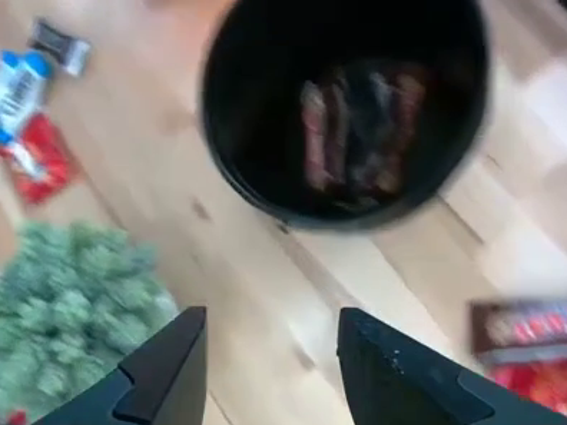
**Question:** Considering only width, is the red candy @ 35,155 too wide to pass between fingers opened to 28mm?
1) No 2) Yes
**Answer:** 2

**Question:** Would the red candy @ 35,155 need to be nudged right or left to be horizontally centred in the image?
1) right 2) left
**Answer:** 1

